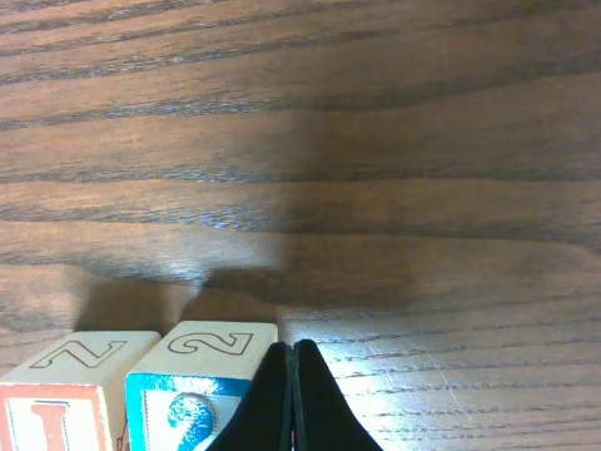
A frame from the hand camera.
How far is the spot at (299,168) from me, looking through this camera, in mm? Maybe 106 mm.
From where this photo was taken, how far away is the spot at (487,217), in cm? It's about 10.3 cm away.
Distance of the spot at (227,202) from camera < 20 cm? yes
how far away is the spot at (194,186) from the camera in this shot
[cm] The depth is 11.0 cm.
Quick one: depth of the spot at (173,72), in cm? I'd estimate 10.7 cm.
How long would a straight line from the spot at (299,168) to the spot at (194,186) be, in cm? My estimate is 2.9 cm.
